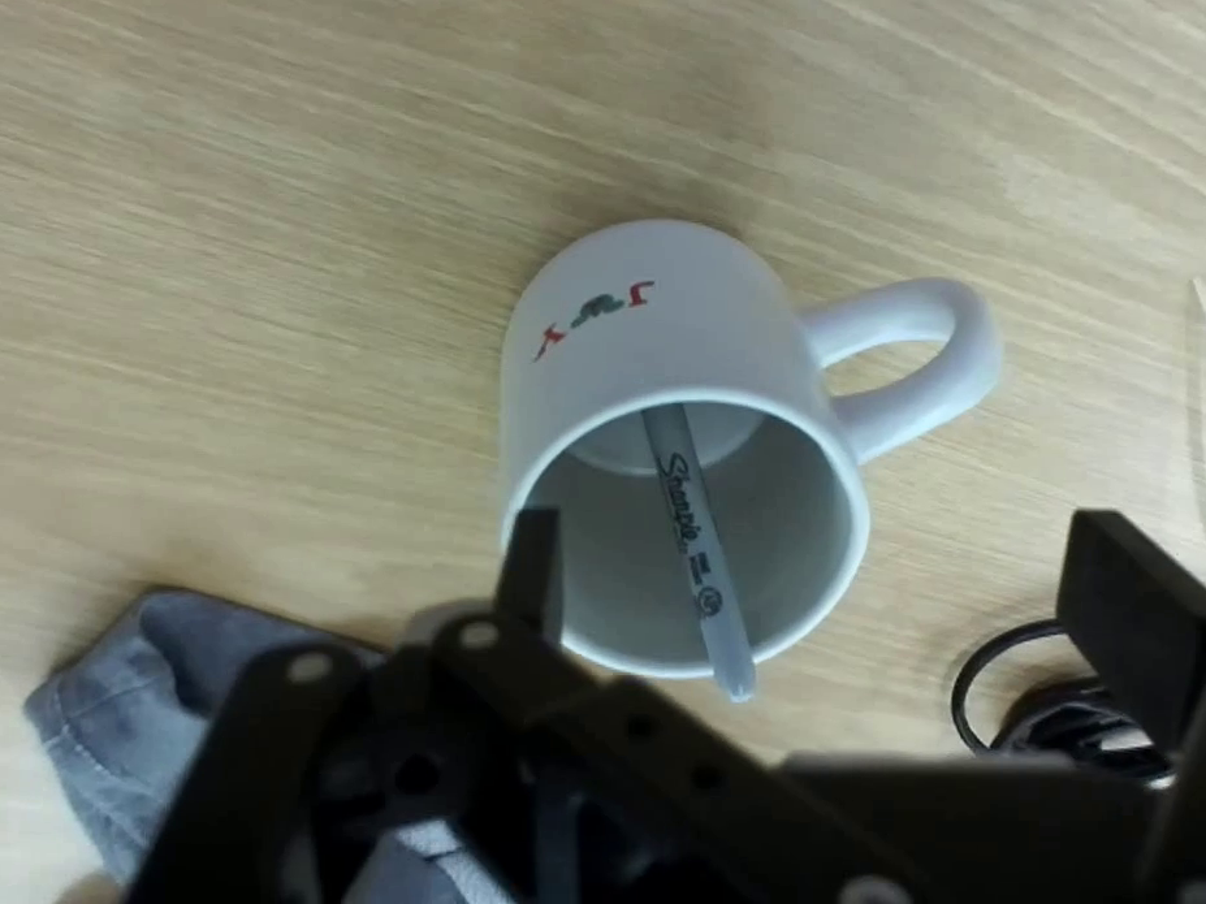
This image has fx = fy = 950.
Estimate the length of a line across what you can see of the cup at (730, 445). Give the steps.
Actual span ~ 12.1 cm
Edges: (680, 677), (770, 268)
Apparent span = sqrt((770 - 680)**2 + (677 - 268)**2) = 419 px
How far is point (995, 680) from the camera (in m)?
0.403
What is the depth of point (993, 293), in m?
0.317
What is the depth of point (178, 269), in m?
0.295
